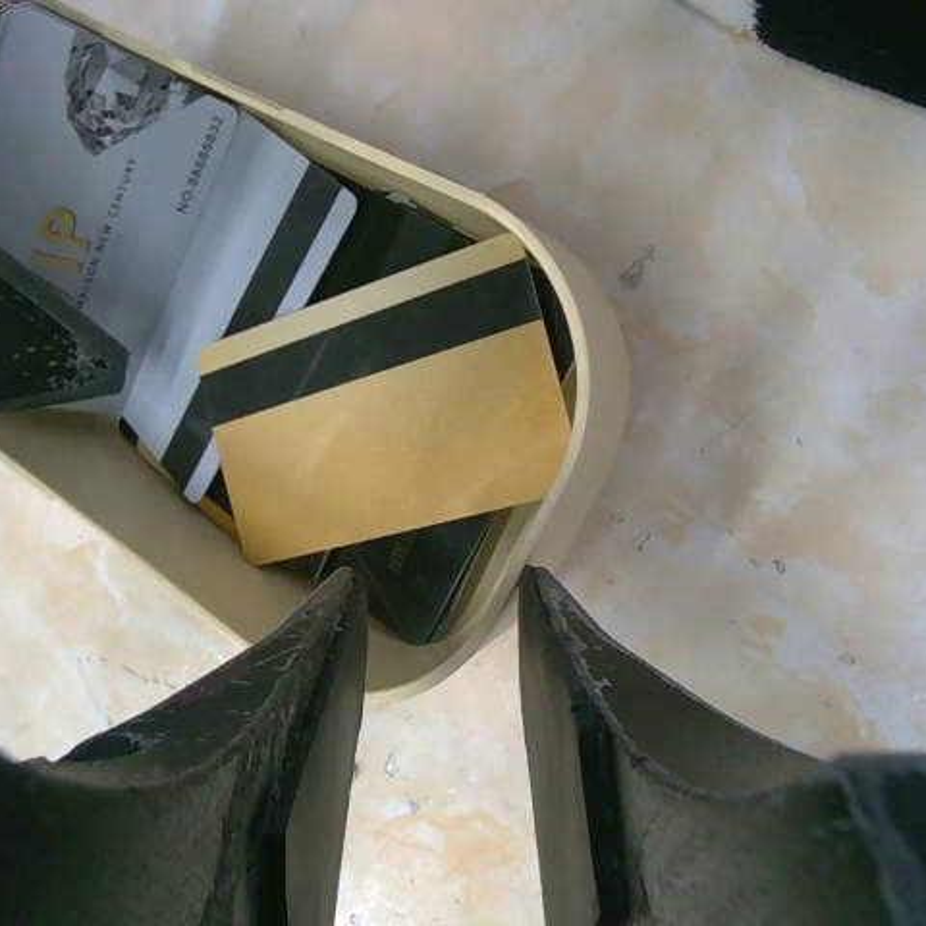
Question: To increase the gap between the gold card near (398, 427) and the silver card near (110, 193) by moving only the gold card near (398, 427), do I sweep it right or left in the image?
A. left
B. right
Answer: B. right

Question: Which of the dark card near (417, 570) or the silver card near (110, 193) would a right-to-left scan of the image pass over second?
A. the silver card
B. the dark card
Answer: A. the silver card

